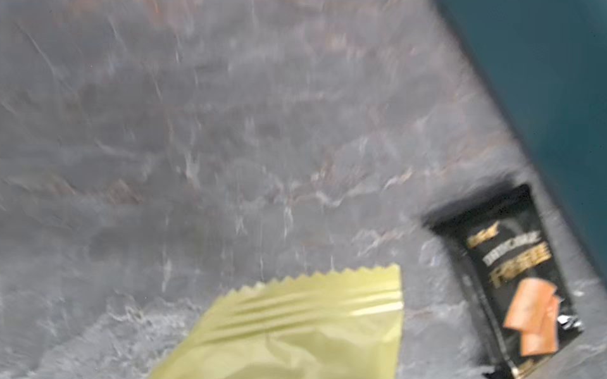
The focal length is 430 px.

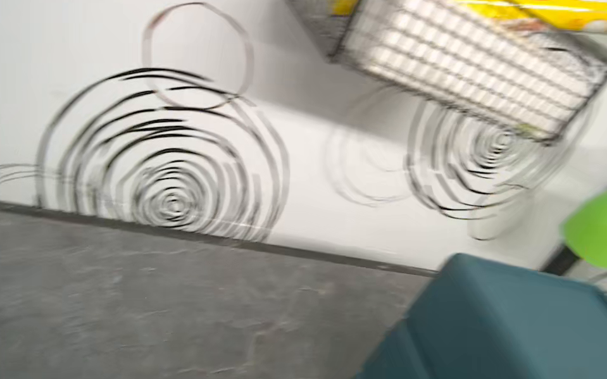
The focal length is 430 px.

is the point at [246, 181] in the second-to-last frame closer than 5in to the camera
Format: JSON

{"answer": false}

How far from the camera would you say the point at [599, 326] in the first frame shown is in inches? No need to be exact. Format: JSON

{"answer_in": 9}

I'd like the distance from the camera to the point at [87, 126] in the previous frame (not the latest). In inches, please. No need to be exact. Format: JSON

{"answer_in": 7}

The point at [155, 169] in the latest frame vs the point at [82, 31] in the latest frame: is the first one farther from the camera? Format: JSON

{"answer": true}

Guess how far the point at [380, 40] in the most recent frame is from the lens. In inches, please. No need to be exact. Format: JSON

{"answer_in": 12}

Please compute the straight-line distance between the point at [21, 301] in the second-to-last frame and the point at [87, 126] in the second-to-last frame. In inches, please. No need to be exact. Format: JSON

{"answer_in": 3}

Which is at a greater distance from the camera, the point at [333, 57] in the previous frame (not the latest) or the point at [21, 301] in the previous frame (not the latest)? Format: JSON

{"answer": "point at [333, 57] in the previous frame (not the latest)"}

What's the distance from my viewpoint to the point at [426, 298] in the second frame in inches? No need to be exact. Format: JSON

{"answer_in": 14}

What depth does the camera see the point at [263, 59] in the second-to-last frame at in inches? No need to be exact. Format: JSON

{"answer_in": 7}

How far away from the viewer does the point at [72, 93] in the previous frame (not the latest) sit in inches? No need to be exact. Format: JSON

{"answer_in": 7}

